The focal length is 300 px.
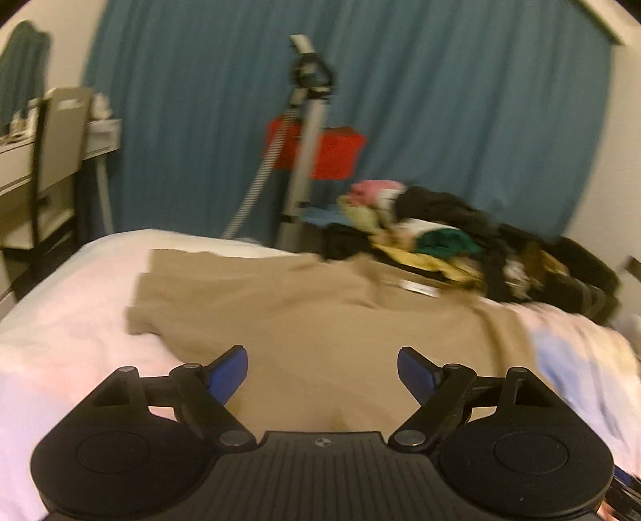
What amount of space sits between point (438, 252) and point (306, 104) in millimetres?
736

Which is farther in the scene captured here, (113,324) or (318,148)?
(318,148)

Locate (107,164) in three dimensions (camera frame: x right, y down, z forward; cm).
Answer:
(-121.8, -66.9, 133.5)

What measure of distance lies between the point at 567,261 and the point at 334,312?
1.779 meters

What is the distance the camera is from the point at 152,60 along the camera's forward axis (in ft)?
3.442

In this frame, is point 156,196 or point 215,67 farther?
point 156,196

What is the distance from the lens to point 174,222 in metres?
1.531

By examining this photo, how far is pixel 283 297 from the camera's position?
15.05 inches

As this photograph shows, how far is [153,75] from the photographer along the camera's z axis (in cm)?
109.9

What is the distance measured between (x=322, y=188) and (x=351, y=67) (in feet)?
2.045

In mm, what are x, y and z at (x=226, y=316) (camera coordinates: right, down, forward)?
(-109, 47, 350)

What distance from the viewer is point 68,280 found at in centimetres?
31.9

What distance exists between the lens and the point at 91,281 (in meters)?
0.330

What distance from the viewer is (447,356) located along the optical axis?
0.372m

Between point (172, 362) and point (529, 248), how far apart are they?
1.704 metres

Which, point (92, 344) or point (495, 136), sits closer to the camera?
point (92, 344)

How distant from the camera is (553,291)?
0.924 meters

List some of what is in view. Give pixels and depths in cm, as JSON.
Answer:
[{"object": "garment steamer", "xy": [305, 132], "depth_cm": 83.4}, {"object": "tan T-shirt", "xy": [321, 313], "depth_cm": 39.0}, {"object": "bed", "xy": [72, 321], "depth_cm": 26.8}, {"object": "blue curtain", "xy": [441, 100], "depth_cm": 117.4}]
